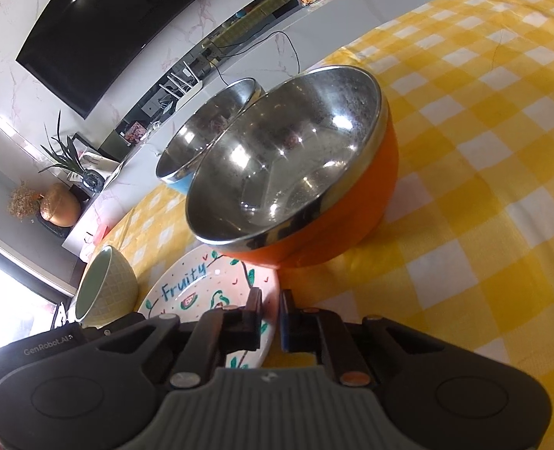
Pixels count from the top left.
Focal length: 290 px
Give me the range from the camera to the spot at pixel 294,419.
About 44 millimeters from the camera.
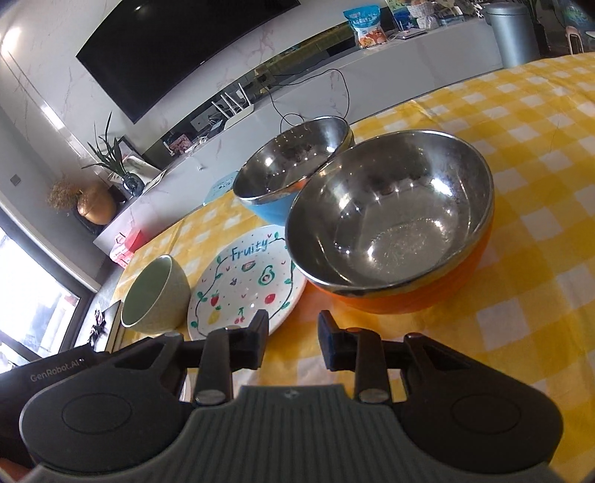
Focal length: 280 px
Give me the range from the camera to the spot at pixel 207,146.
About 1358 millimeters from the camera.
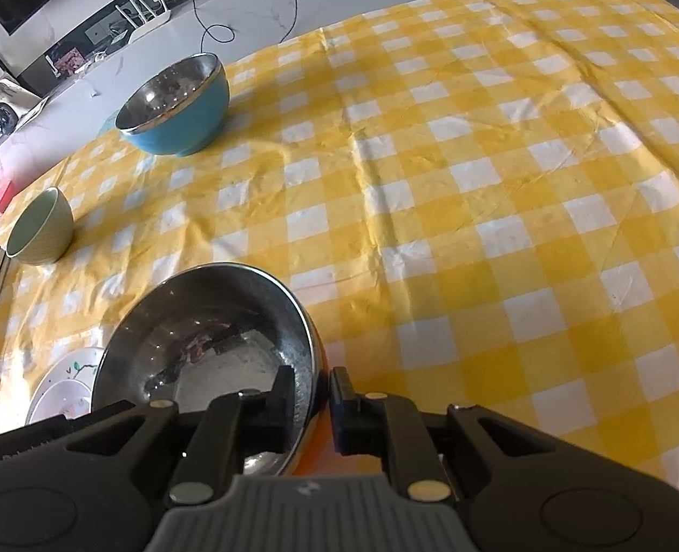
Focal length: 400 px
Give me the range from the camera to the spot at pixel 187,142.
About 353 millimeters from the camera.
